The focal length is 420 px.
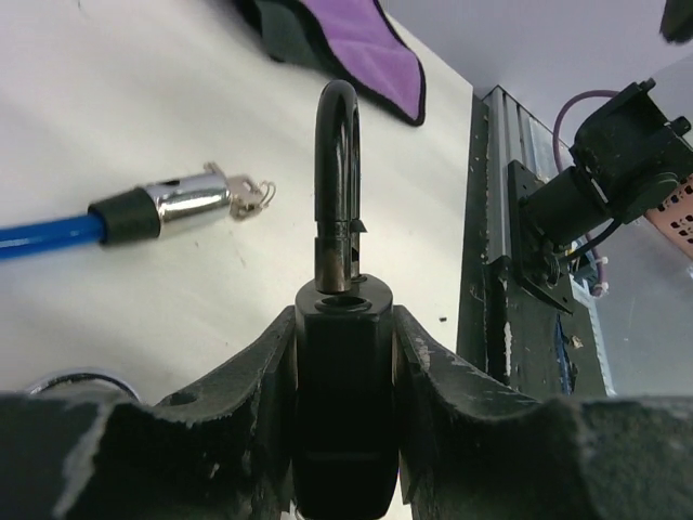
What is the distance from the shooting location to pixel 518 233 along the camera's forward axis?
39.9 centimetres

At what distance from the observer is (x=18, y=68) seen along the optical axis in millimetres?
208

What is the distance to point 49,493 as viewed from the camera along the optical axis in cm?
3.1

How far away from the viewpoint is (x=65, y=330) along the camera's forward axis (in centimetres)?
16.0

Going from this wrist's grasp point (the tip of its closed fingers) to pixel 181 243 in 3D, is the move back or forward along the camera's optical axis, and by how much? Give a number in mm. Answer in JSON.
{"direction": "forward", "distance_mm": 58}

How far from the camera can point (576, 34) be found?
582 mm

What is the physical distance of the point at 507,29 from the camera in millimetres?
596

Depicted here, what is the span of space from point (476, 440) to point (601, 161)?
37.6cm

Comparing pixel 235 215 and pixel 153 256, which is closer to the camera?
pixel 153 256

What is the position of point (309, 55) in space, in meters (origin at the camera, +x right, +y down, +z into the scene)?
(-0.036, -0.166, 0.343)

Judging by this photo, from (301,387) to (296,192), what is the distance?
19.6 cm

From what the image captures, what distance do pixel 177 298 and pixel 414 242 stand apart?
0.589 ft

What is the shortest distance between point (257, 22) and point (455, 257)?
0.245 m

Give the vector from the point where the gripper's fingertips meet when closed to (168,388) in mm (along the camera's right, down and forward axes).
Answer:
(-73, 33, 21)

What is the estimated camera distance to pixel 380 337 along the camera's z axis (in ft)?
0.305

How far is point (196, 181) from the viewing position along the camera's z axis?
204mm

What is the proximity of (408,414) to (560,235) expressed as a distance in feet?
1.189

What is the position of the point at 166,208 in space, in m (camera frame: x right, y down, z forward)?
(-0.083, -0.022, 0.187)

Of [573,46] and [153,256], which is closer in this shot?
[153,256]

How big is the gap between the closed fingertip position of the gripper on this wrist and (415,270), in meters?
0.158

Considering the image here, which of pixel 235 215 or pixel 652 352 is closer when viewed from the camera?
pixel 235 215

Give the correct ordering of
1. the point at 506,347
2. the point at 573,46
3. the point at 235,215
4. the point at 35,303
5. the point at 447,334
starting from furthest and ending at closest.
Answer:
the point at 573,46, the point at 506,347, the point at 447,334, the point at 235,215, the point at 35,303

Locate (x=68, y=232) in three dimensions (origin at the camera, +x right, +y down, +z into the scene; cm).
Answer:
(-11.2, -1.1, 16.5)

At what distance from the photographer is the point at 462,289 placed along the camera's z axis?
1.082ft

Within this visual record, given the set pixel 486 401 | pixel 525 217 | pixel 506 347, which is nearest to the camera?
pixel 486 401

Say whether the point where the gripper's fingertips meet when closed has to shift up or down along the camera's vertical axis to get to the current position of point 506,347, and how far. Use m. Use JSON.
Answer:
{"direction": "down", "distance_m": 0.045}

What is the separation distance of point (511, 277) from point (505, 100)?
38.9cm
